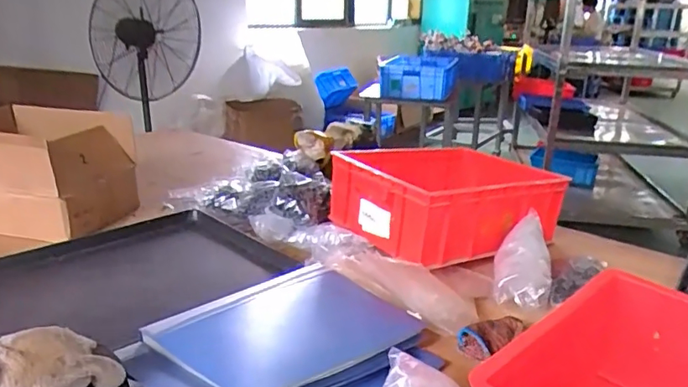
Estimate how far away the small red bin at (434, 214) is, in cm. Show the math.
Edges: (329, 207), (561, 207)
Actual span ~ 46.6 cm
Span in pixels = 561 - 329 = 232 px
Focal length ~ 540 px
Depth = focal length * actual span / span in pixels = 540 * 46.6 / 232 = 108.5 cm
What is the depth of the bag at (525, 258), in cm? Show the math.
Edges: (530, 208), (530, 308)
Actual span ~ 16.7 cm
Span in pixels = 308 - 208 = 100 px
Depth = focal length * actual span / span in pixels = 540 * 16.7 / 100 = 90.2 cm
